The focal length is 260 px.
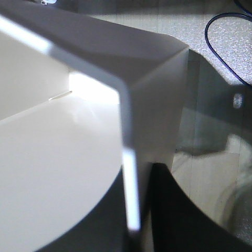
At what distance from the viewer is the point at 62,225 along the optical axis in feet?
0.791

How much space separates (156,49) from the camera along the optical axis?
19.8 centimetres

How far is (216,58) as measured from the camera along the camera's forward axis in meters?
0.653

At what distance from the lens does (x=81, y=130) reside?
43.1 cm

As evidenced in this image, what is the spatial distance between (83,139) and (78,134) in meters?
0.019

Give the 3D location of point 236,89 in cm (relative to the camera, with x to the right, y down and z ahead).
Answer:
(28.9, -9.4, 66.0)

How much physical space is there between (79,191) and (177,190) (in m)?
0.207

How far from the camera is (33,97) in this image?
0.480 metres

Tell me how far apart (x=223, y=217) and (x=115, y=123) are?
1.579 feet

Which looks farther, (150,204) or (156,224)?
(150,204)

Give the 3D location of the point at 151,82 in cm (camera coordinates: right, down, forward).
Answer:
(1.2, -2.0, 11.7)

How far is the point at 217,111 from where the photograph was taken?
2.261ft

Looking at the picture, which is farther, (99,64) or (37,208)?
(37,208)

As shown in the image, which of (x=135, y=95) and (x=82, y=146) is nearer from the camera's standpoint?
(x=135, y=95)

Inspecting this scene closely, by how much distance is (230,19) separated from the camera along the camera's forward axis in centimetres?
62.9

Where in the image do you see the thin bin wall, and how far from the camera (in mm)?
(147, 105), 114 mm

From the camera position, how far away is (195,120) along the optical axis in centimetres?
71.2
